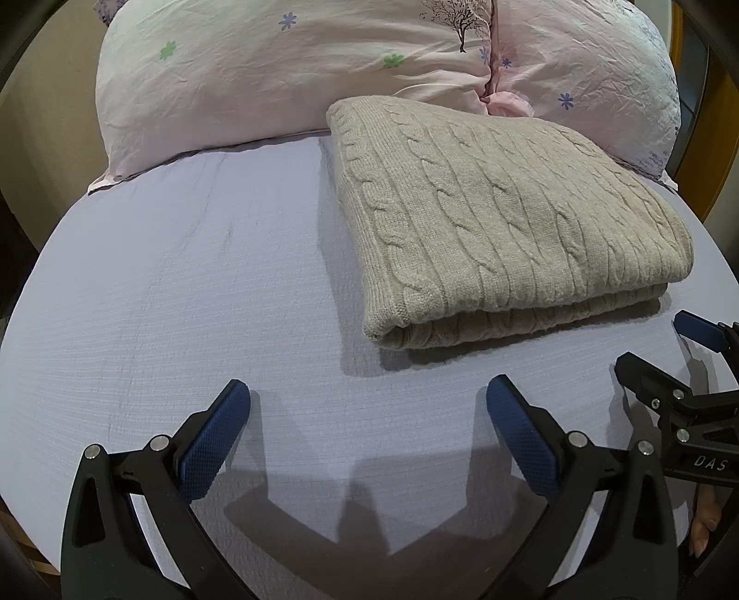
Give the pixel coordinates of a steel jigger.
I don't see any steel jigger in this image.

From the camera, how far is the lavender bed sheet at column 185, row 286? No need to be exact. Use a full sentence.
The lavender bed sheet at column 185, row 286 has a depth from the camera of 18 cm.

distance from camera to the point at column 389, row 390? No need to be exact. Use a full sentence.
The distance from the camera to the point at column 389, row 390 comes out to 15 cm.

